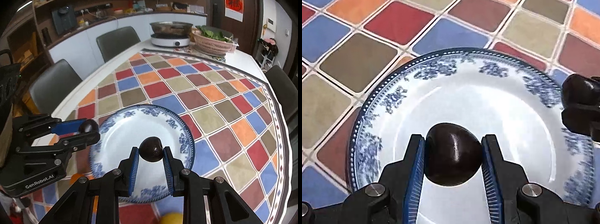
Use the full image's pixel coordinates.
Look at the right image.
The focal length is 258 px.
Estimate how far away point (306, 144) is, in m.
0.206
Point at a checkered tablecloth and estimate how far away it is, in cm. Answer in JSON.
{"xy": [389, 18], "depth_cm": 31.4}
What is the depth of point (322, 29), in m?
0.298
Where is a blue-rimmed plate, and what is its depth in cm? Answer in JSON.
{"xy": [381, 102], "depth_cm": 22.8}
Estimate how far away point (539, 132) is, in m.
0.229
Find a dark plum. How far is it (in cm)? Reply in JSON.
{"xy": [452, 159], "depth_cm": 10.6}
